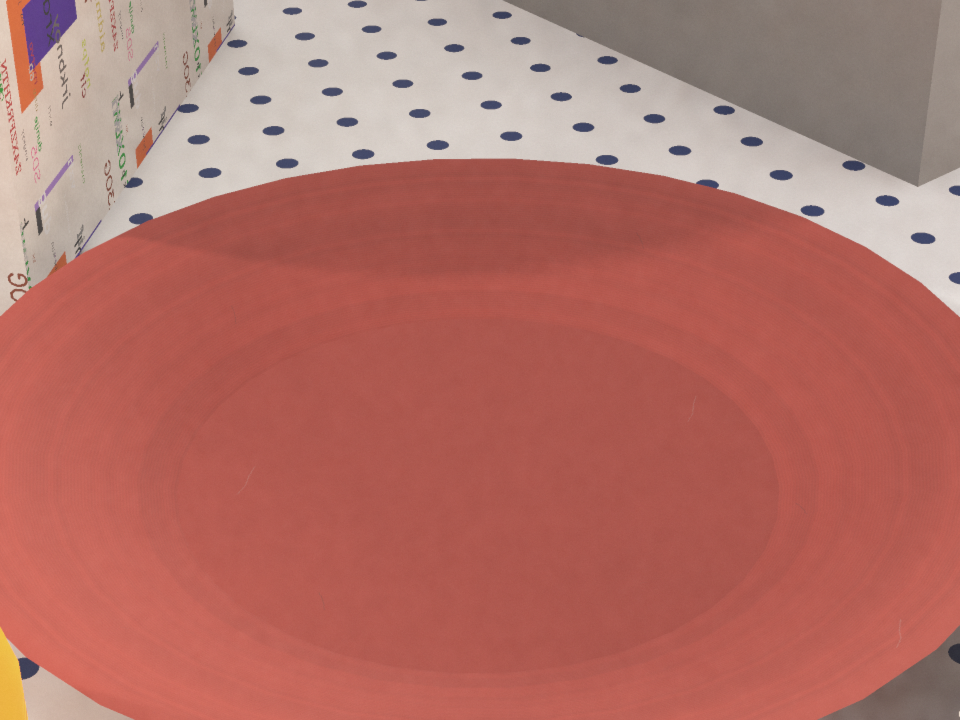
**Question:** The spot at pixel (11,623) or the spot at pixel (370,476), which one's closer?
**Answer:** the spot at pixel (11,623)

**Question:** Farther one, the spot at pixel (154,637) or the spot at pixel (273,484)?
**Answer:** the spot at pixel (273,484)

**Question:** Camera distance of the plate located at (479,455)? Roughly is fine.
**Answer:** roughly 14 inches

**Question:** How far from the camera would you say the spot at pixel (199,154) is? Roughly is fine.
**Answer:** roughly 18 inches

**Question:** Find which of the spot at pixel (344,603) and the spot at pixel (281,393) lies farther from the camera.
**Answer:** the spot at pixel (281,393)

